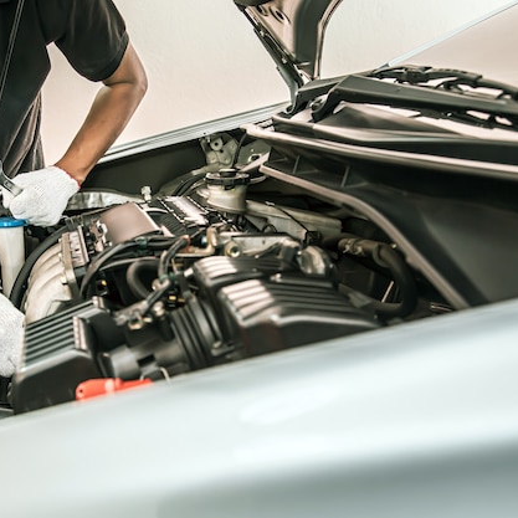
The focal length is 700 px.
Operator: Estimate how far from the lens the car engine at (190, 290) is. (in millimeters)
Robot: 1062
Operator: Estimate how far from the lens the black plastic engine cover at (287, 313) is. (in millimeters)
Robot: 876
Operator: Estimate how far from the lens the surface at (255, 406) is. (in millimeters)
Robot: 722
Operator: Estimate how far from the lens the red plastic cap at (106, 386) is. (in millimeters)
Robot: 860
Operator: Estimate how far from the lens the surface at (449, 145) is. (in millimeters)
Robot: 974
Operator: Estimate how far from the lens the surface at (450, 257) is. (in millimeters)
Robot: 921
